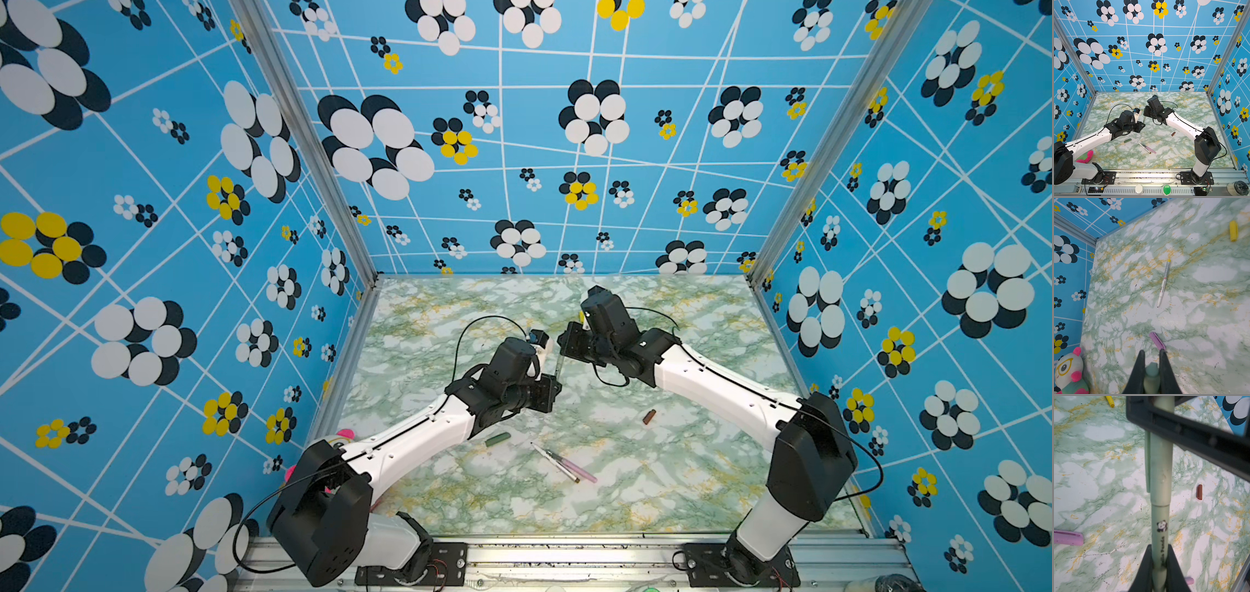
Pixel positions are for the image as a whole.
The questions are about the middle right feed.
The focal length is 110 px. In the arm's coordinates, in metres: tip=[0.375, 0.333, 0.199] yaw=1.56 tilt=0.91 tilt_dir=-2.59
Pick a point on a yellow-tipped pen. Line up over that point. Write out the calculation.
Yellow-tipped pen: at (1164, 283)
Where the gripper would land: (1196, 336)
Error right in the picture ≈ -0.066 m
Error up in the picture ≈ 0.127 m
Picture right, in the arm's axes = (cos(yaw), sin(yaw)) = (cos(1.56), sin(1.56)) = (0.011, 1.000)
Picture up, in the arm's axes = (-sin(yaw), cos(yaw)) = (-1.000, 0.011)
Move = error right × picture right + error up × picture up = -0.066 × (0.011, 1.000) + 0.127 × (-1.000, 0.011) = (-0.128, -0.065) m
Target = tip + move = (0.375, 0.333) + (-0.128, -0.065) = (0.247, 0.268) m
Length of the move = √((-0.128)² + (-0.065)²) = 0.144 m
Lined up already (within 0.02 m)? 0.144 ≥ 0.02, so no
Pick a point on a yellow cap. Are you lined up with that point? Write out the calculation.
Yellow cap: at (1234, 231)
Where the gripper would land: (1196, 336)
Error right in the picture ≈ 0.100 m
Error up in the picture ≈ 0.199 m
Picture right, in the arm's axes = (cos(yaw), sin(yaw)) = (cos(1.56), sin(1.56)) = (0.011, 1.000)
Picture up, in the arm's axes = (-sin(yaw), cos(yaw)) = (-1.000, 0.011)
Move = error right × picture right + error up × picture up = 0.100 × (0.011, 1.000) + 0.199 × (-1.000, 0.011) = (-0.198, 0.102) m
Target = tip + move = (0.375, 0.333) + (-0.198, 0.102) = (0.177, 0.435) m
Length of the move = √((-0.198)² + 0.102²) = 0.223 m
Lined up (within 0.02 m)? 0.223 ≥ 0.02, so no
